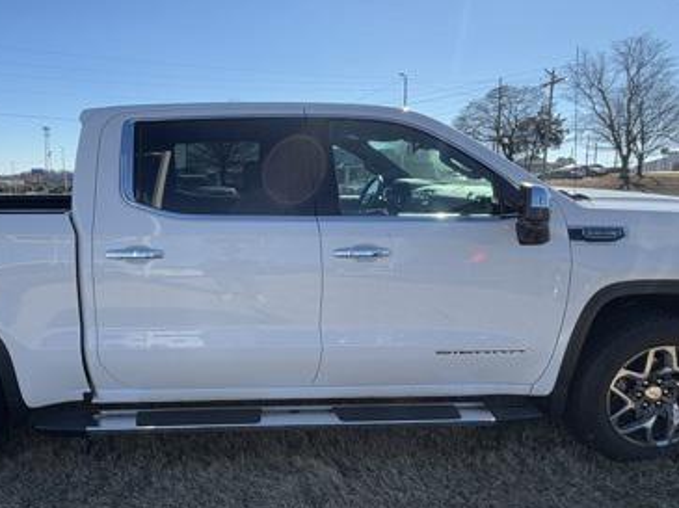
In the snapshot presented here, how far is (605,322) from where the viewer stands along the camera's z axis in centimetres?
333

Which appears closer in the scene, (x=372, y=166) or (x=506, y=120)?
(x=372, y=166)

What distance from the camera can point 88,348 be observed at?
2628mm

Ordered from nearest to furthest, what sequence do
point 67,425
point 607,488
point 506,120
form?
point 67,425
point 607,488
point 506,120

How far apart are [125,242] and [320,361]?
1100 millimetres

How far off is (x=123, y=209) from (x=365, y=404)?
1.58 metres

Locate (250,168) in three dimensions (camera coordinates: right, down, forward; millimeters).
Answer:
(-453, -424, 2883)

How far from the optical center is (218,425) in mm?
2761

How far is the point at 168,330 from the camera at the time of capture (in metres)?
2.69

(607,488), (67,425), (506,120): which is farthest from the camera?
(506,120)

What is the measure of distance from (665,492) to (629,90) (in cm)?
6110

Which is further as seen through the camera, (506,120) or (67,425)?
(506,120)

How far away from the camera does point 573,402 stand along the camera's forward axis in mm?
3297

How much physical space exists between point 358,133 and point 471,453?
1813 millimetres

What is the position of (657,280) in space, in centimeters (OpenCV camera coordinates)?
(152, 13, 319)

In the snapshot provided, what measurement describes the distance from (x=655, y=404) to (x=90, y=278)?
9.64 ft

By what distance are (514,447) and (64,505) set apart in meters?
2.36

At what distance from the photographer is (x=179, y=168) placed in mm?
2804

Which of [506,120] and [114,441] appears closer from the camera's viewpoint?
[114,441]

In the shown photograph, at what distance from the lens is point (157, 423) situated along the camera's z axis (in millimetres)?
2697

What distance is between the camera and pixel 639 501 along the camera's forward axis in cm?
302

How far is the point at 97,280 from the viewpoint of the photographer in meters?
2.58

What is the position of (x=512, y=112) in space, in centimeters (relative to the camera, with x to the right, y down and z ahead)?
(1602, -1356, 6042)
